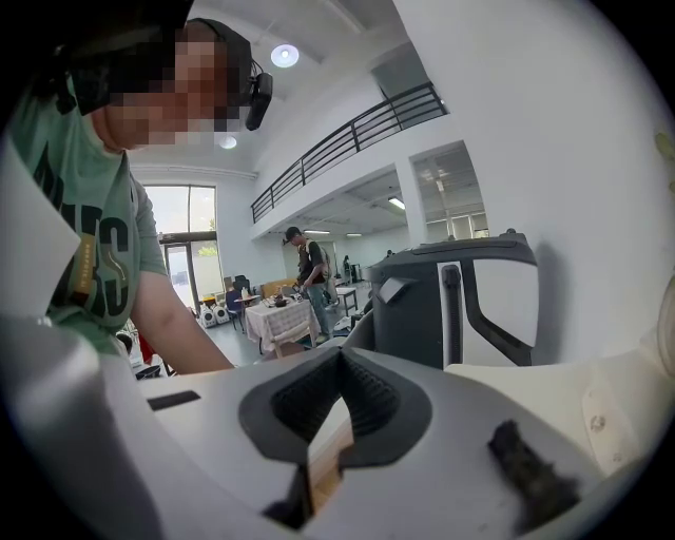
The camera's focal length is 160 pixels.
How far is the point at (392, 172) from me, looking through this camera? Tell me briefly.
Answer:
The depth is 8.2 ft.
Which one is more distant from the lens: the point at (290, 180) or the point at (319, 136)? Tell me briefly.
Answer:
The point at (290, 180) is the farther one.
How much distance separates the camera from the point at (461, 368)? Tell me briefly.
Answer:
That's 1.0 ft.
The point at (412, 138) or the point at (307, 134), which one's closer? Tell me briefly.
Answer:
Should be the point at (412, 138).
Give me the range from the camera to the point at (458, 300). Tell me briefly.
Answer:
It's roughly 1.4 ft from the lens.
